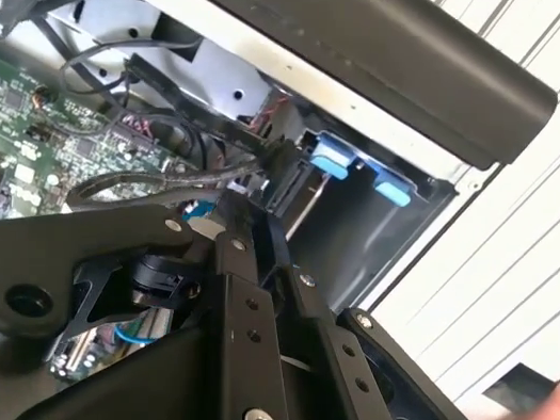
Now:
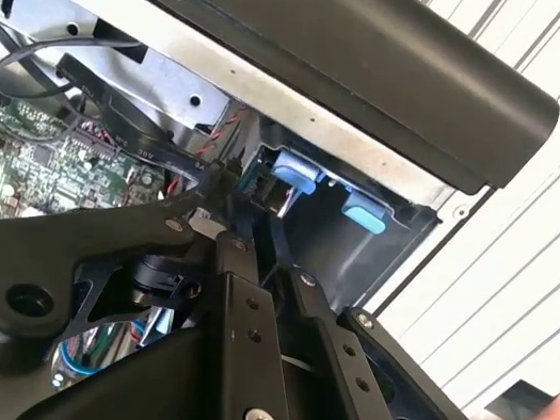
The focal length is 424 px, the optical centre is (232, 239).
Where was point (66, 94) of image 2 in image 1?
[111, 91]
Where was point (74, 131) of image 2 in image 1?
[115, 125]
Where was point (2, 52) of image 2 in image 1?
[54, 55]
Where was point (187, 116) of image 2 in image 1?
[229, 109]
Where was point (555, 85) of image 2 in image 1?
[554, 83]
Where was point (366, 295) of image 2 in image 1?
[391, 261]
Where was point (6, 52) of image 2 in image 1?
[59, 54]
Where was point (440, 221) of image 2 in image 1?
[457, 193]
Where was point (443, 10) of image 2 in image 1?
[454, 10]
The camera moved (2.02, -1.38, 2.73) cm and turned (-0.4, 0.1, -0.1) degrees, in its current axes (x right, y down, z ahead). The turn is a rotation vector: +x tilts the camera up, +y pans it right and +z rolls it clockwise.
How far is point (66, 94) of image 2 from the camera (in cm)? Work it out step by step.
In image 1: (111, 91)
Lens distortion: small
With the camera's turn undone = (111, 91) rotated by (0.4, -0.1, 0.1) degrees = (110, 87)
Shift in x = 110 - 66 = 44 px
Pixels from centre = 110 - 232 = -122 px
Depth = (focal length × move right - pixels from centre × move ahead) / shift = (424 × 2.02 - (-122) × 2.73) / 44 = (856.48 - (-333.06)) / 44 = 1189.54 / 44 = 27.0 cm
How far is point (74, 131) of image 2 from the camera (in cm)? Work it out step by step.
In image 1: (115, 125)
Lens distortion: small
With the camera's turn undone = (115, 125) rotated by (0.4, -0.1, 0.1) degrees = (114, 122)
Shift in x = 114 - 74 = 40 px
Pixels from centre = 114 - 232 = -118 px
Depth = (focal length × move right - pixels from centre × move ahead) / shift = (424 × 2.02 - (-118) × 2.73) / 40 = (856.48 - (-322.14)) / 40 = 1178.62 / 40 = 29.5 cm
